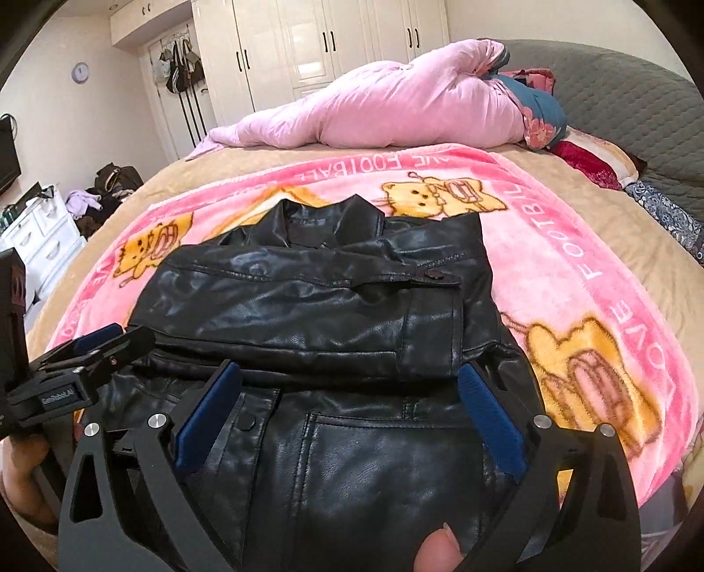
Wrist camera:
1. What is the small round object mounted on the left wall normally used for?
Telling the time
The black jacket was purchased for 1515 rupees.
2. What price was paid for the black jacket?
1515 rupees
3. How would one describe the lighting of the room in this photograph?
Bright and fairly even
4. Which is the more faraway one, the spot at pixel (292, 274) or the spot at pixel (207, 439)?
spot at pixel (292, 274)
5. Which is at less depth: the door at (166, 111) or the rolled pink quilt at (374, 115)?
rolled pink quilt
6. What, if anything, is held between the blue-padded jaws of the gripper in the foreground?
The jaws are open and are not visibly gripping anything.
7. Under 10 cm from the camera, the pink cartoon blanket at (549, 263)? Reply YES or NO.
NO
